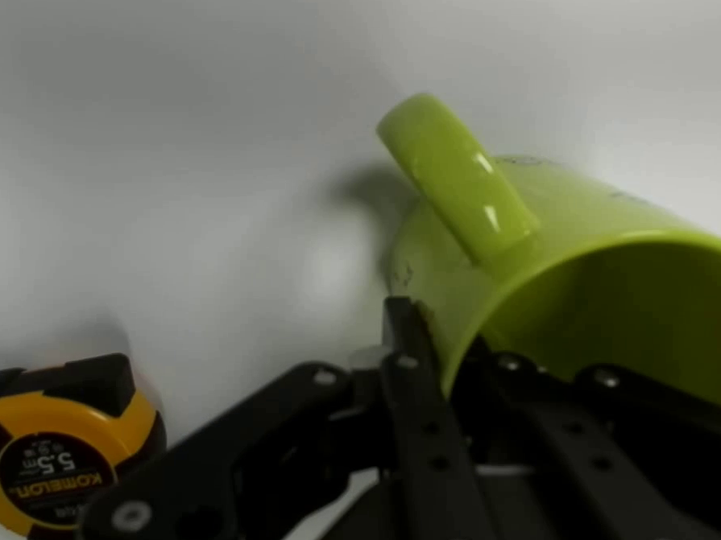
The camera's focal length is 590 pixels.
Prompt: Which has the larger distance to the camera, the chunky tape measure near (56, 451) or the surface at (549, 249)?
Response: the chunky tape measure near (56, 451)

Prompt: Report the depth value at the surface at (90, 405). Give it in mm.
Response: 201 mm

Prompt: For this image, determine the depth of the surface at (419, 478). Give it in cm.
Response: 8.7 cm

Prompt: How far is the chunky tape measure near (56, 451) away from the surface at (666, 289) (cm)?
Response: 20.9 cm

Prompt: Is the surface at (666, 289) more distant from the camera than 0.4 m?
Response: no

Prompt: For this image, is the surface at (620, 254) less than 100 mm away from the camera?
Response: no

